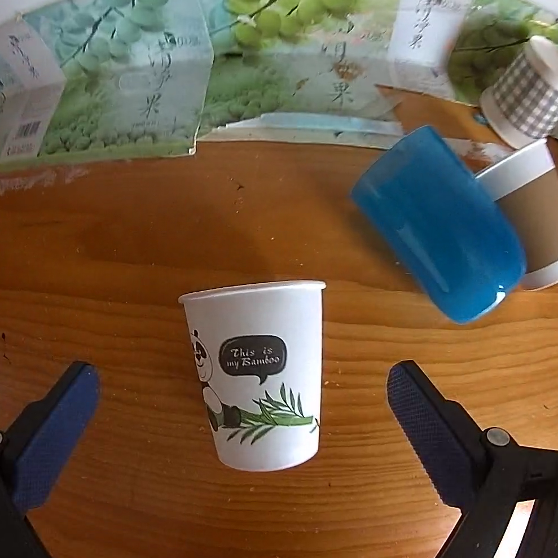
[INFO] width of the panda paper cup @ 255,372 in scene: 55 mm.
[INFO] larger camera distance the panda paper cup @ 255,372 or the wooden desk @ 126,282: The wooden desk.
